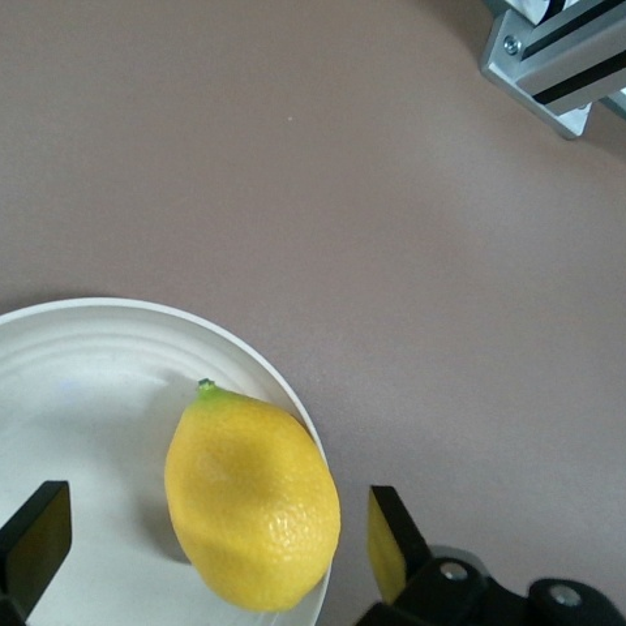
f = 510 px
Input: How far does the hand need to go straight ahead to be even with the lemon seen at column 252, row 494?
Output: 0.4 inches
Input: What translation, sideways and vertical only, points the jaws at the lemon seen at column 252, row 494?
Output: right: 0.4 inches / up: 0.0 inches
